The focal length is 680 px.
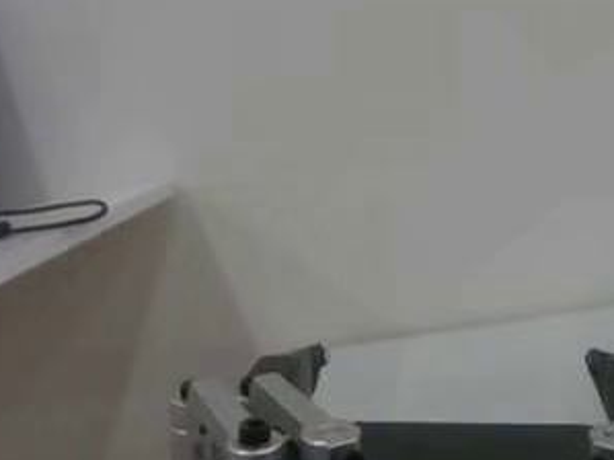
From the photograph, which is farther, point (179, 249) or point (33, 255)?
point (179, 249)

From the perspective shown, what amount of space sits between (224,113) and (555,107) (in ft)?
1.083

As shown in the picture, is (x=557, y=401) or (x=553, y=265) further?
(x=553, y=265)

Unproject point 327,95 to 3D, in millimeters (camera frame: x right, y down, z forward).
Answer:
(22, -133, 672)

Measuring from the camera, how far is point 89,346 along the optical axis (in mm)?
822

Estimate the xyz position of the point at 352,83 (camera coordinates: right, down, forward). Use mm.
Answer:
(46, -143, 662)

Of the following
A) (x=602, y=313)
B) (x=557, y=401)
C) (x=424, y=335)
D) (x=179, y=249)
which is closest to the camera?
(x=557, y=401)

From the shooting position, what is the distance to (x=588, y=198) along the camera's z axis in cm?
61.8

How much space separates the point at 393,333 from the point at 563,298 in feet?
0.587

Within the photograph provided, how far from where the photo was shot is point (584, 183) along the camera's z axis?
61.6 cm

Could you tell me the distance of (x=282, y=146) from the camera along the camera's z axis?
698mm

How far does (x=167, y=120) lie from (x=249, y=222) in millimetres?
134

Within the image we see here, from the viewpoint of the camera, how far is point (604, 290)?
0.630 m

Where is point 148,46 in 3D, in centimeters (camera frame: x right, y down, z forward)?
(-15.6, -18.6, 71.7)

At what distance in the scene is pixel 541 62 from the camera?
604 mm

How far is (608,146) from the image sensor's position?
60.2 centimetres

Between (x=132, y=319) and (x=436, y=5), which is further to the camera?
(x=132, y=319)

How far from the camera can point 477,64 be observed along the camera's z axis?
621 millimetres

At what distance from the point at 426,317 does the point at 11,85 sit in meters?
0.501

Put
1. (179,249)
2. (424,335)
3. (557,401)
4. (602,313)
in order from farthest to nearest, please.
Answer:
(179,249) > (424,335) > (602,313) > (557,401)

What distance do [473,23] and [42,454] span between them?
70.2 centimetres

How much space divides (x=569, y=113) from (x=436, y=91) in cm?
12.9

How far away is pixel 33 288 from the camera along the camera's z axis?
82.2 centimetres
